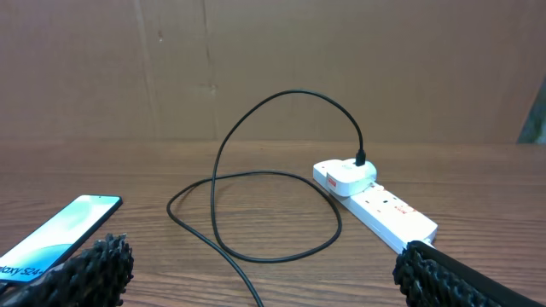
Prompt: lateral offset of the phone @ <48, 246> from the gripper fingers?
Response: Left: 0.276 meters.

Prompt: How far past the fingertips, in the pointing direction, is the phone @ <48, 246>?
Response: 0.186 meters.

